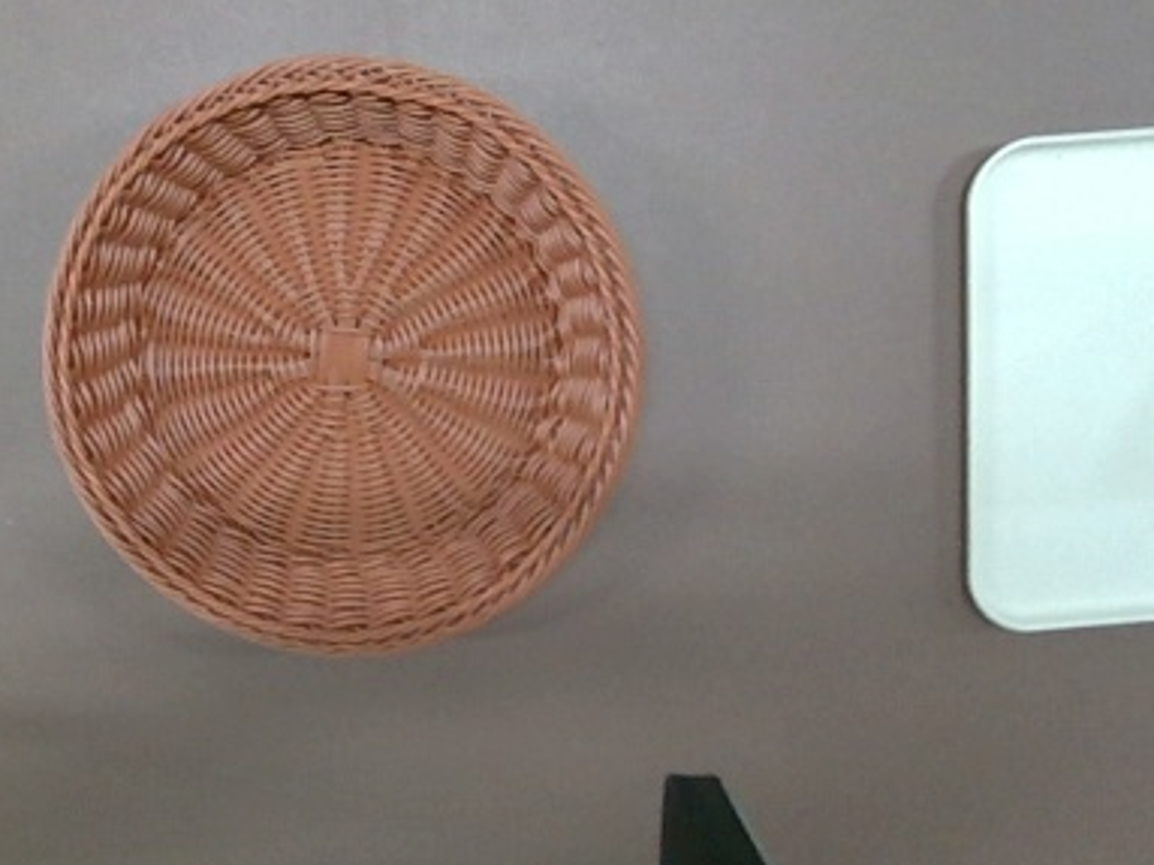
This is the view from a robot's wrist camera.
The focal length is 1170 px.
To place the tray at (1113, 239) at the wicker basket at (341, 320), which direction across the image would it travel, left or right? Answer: left
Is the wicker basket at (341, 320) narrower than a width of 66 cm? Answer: yes
